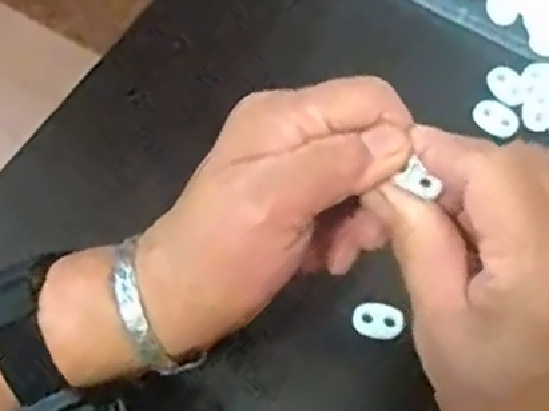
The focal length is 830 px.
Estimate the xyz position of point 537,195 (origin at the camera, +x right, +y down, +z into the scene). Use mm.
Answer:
(79, -3, 250)

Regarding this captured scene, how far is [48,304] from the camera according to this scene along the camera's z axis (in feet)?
0.983

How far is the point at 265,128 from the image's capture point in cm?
27.8

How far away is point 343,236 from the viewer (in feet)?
1.017

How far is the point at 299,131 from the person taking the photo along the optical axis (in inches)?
10.97

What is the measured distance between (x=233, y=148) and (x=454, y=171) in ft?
0.239

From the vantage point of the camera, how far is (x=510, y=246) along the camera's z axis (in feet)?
0.809

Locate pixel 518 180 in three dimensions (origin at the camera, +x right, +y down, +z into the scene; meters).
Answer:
(0.075, -0.008, 0.253)

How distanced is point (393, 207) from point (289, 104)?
0.050 metres

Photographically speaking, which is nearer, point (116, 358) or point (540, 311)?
point (540, 311)

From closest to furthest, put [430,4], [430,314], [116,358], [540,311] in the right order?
[540,311] < [430,314] < [116,358] < [430,4]

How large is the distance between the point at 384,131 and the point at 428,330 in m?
0.069

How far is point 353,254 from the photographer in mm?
313

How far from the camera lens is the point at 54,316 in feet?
0.973

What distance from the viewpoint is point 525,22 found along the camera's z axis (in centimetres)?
42.8

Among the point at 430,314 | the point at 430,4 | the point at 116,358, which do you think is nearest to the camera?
the point at 430,314

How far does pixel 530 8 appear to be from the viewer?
42.9 cm

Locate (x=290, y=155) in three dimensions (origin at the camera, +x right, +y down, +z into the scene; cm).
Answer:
(0.5, -1.7, 27.5)

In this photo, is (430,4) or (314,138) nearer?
(314,138)

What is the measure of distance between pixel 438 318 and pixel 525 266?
36 millimetres

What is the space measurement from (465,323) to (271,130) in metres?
0.089

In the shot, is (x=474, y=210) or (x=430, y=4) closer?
(x=474, y=210)
